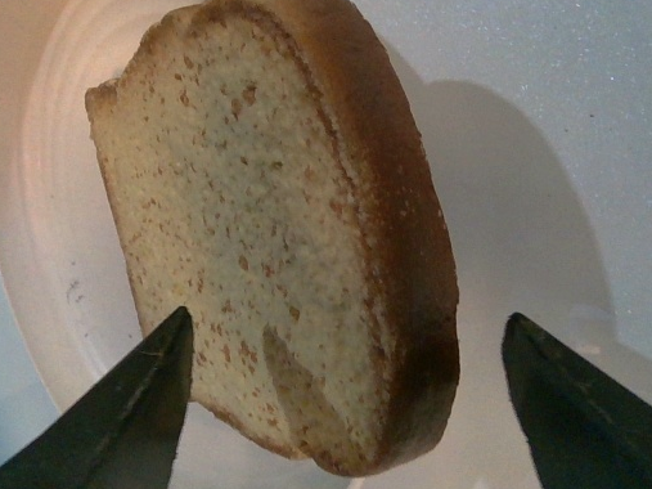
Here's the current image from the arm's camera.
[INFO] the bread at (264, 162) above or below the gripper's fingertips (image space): above
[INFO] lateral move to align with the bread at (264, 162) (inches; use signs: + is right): -0.6
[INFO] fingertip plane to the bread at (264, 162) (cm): 1.3
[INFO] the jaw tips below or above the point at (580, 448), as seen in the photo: above
